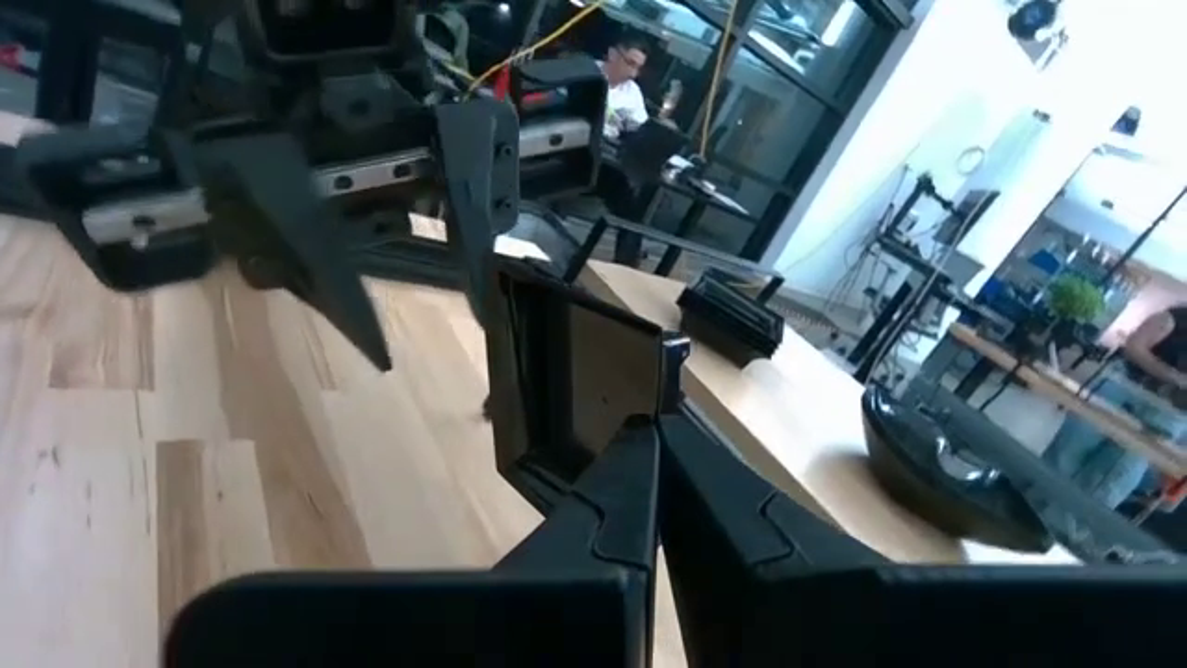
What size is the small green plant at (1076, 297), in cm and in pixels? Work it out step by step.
Real span ≈ 21.8 cm
Endpoints: (1076, 275), (1076, 321)
Span in pixels = 321 - 275 = 46 px
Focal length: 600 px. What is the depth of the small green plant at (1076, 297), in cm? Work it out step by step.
Distance = focal length × real span / span in pixels = 600 × 21.8 / 46 = 284.3 cm
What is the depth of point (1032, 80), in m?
3.845
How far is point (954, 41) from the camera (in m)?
3.856
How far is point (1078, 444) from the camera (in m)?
2.753
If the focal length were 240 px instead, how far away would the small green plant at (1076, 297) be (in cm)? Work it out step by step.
Distance = focal length × real span / span in pixels = 240 × 21.8 / 46 = 113.7 cm
